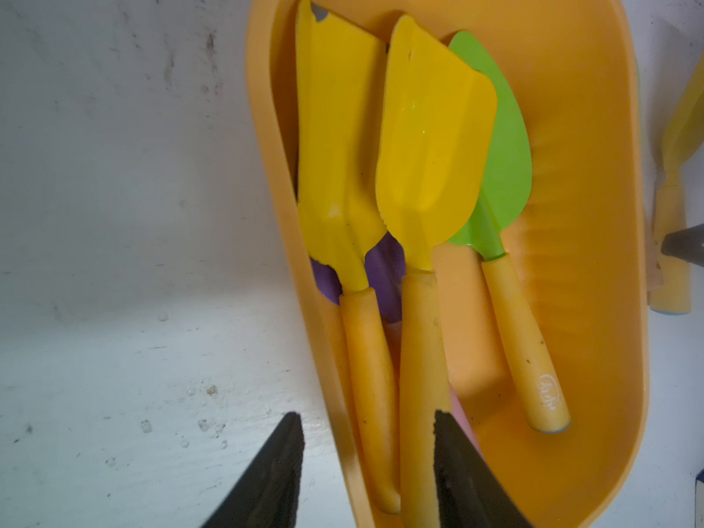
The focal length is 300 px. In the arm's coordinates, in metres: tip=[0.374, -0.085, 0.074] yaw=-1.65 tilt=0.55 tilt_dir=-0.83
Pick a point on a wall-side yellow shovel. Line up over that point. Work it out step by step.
Wall-side yellow shovel: at (337, 137)
Going straight down, the gripper lands at: (325, 353)
Gap right in the picture ~ -0.002 m
Gap up in the picture ~ 0.096 m
Picture right, in the arm's axes = (cos(yaw), sin(yaw)) = (cos(-1.65), sin(-1.65)) = (-0.079, -0.997)
Picture up, in the arm's axes = (-sin(yaw), cos(yaw)) = (0.997, -0.079)
Move = gap right * picture right + gap up * picture up = -0.002 * (-0.079, -0.997) + 0.096 * (0.997, -0.079) = (0.096, -0.006) m
Goal = tip + move = (0.374, -0.085) + (0.096, -0.006) = (0.470, -0.091) m
Distance to move = sqrt(0.096**2 + (-0.006)**2) = 0.096 m
Lined up to begin with (within 0.02 m)? 0.096 >= 0.02, so no
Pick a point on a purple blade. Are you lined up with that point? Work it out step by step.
Purple blade: at (383, 274)
Going straight down, the gripper lands at: (325, 353)
Gap right in the picture ~ 0.025 m
Gap up in the picture ~ 0.040 m
Picture right, in the arm's axes = (cos(yaw), sin(yaw)) = (cos(-1.65), sin(-1.65)) = (-0.079, -0.997)
Picture up, in the arm's axes = (-sin(yaw), cos(yaw)) = (0.997, -0.079)
Move = gap right * picture right + gap up * picture up = 0.025 * (-0.079, -0.997) + 0.040 * (0.997, -0.079) = (0.038, -0.028) m
Goal = tip + move = (0.374, -0.085) + (0.038, -0.028) = (0.412, -0.113) m
Distance to move = sqrt(0.038**2 + (-0.028)**2) = 0.047 m
Lined up (within 0.02 m)? 0.047 >= 0.02, so no
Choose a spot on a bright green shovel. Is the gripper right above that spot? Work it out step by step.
Bright green shovel: at (506, 159)
Going straight down, the gripper lands at: (325, 353)
Gap right in the picture ~ 0.102 m
Gap up in the picture ~ 0.098 m
Picture right, in the arm's axes = (cos(yaw), sin(yaw)) = (cos(-1.65), sin(-1.65)) = (-0.079, -0.997)
Picture up, in the arm's axes = (-sin(yaw), cos(yaw)) = (0.997, -0.079)
Move = gap right * picture right + gap up * picture up = 0.102 * (-0.079, -0.997) + 0.098 * (0.997, -0.079) = (0.090, -0.109) m
Goal = tip + move = (0.374, -0.085) + (0.090, -0.109) = (0.464, -0.194) m
Distance to move = sqrt(0.090**2 + (-0.109)**2) = 0.141 m
Lined up (within 0.02 m)? 0.141 >= 0.02, so no
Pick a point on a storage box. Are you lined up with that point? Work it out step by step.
Storage box: at (598, 137)
Going straight down, the gripper lands at: (325, 353)
Gap right in the picture ~ 0.123 m
Gap up in the picture ~ 0.103 m
Picture right, in the arm's axes = (cos(yaw), sin(yaw)) = (cos(-1.65), sin(-1.65)) = (-0.079, -0.997)
Picture up, in the arm's axes = (-sin(yaw), cos(yaw)) = (0.997, -0.079)
Move = gap right * picture right + gap up * picture up = 0.123 * (-0.079, -0.997) + 0.103 * (0.997, -0.079) = (0.093, -0.131) m
Goal = tip + move = (0.374, -0.085) + (0.093, -0.131) = (0.467, -0.216) m
Distance to move = sqrt(0.093**2 + (-0.131)**2) = 0.161 m
Lined up (within 0.02 m)? 0.161 >= 0.02, so no
